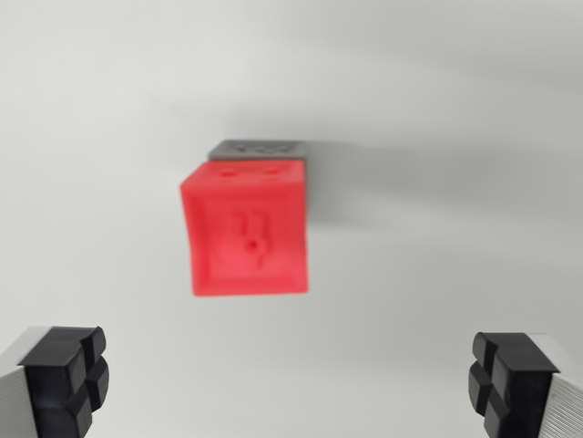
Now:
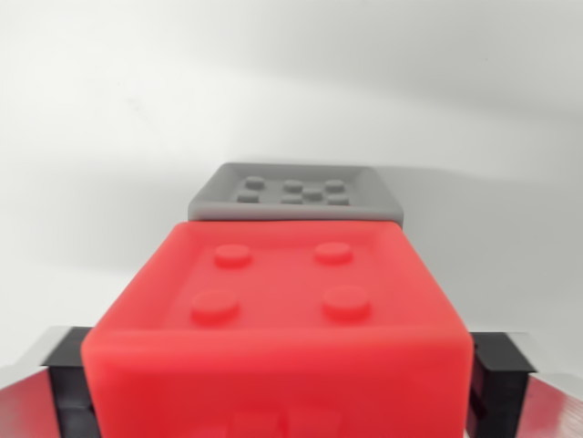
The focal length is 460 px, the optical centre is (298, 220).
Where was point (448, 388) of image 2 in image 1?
[302, 204]
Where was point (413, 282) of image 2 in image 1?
[296, 174]
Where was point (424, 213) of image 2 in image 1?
[336, 166]
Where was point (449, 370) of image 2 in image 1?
[301, 196]
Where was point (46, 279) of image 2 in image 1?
[125, 208]
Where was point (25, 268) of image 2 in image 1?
[113, 202]
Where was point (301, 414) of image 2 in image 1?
[252, 214]
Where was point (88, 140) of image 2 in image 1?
[150, 128]
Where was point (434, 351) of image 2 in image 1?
[295, 190]
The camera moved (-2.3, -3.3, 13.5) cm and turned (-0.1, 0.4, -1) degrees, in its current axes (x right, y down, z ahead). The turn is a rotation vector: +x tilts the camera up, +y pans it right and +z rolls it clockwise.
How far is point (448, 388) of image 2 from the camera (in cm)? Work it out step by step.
In image 1: (302, 204)
Lens distortion: small
Corrected for the turn = (302, 204) rotated by (0.1, -0.4, 1) degrees = (299, 203)
Disparity in y = 203 - 388 = -185 px
Pixels from centre = 203 - 220 = -17 px
Depth = (focal length * move down - pixels from centre * move ahead) / disparity = (460 * (-3.3) - (-17) * 13.5) / (-185) = (-1518 - (-229.5)) / (-185) = -1288.5 / (-185) = 7.0 cm
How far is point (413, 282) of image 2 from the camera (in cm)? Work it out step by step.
In image 1: (296, 174)
Lens distortion: small
Corrected for the turn = (296, 174) rotated by (0.1, -0.4, 1) degrees = (294, 173)
Disparity in x = 294 - 413 = -119 px
Pixels from centre = 294 - 298 = -4 px
Depth = (focal length * move right - pixels from centre * move ahead) / disparity = (460 * (-2.3) - (-4) * 13.5) / (-119) = (-1058 - (-54)) / (-119) = -1004 / (-119) = 8.4 cm
